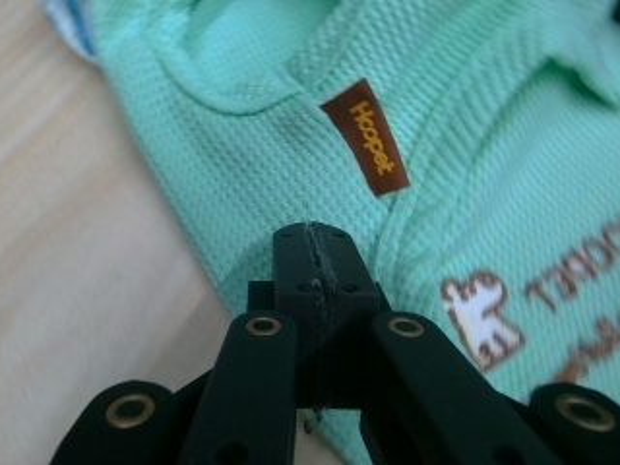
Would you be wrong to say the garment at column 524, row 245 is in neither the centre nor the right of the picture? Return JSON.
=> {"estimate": "yes"}
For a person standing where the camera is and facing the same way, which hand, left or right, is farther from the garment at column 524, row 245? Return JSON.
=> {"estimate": "left"}
